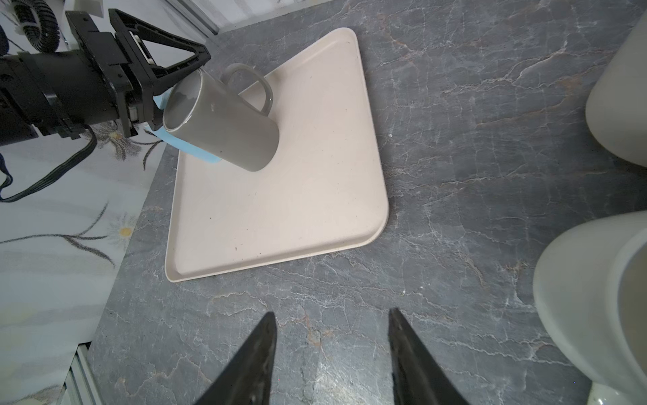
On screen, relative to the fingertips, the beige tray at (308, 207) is higher.
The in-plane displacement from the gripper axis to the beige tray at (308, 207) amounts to 2 centimeters left and 5 centimeters down.
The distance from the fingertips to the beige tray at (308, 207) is 18 centimeters.
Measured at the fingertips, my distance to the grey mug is 25 centimeters.
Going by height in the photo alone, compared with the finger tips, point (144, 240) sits higher.
